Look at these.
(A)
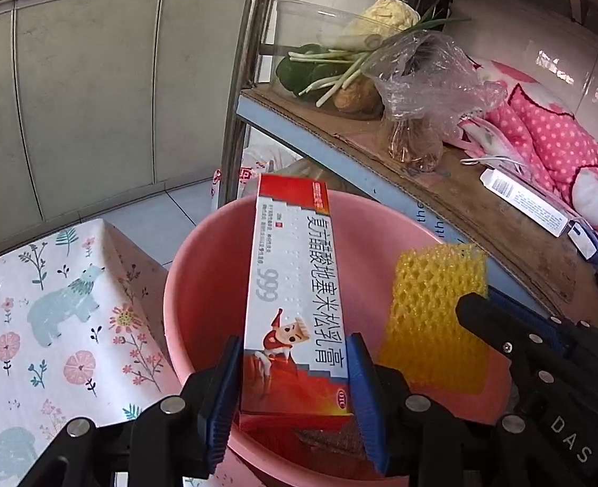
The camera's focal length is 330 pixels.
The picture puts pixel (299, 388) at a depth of 4.0 in.
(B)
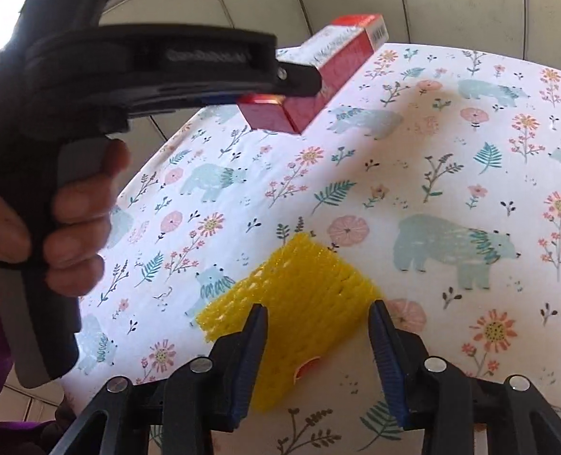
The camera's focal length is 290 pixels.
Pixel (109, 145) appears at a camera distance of 3.9 in.
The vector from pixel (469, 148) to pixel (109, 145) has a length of 8.0 in.
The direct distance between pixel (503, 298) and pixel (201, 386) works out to 5.1 in.
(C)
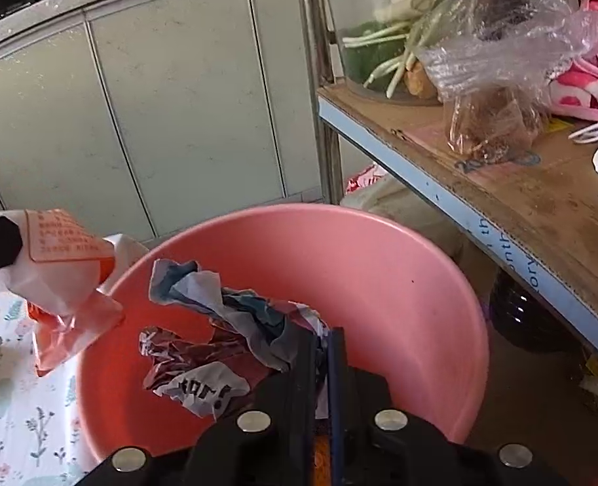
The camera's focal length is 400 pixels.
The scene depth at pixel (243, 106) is 39.1 in.
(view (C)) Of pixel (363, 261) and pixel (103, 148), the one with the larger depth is pixel (103, 148).
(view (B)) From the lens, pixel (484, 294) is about 4.3 in away.
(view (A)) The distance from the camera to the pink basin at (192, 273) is 7.2 in.
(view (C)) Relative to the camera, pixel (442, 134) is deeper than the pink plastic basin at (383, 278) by 3.1 in.
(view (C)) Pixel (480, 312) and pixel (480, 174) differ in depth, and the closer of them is pixel (480, 312).
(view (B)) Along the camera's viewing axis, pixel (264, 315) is 4.6 in out.
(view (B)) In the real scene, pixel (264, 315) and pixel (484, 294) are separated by 4.0 in, point to point.
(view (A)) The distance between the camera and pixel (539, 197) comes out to 12.7 in.
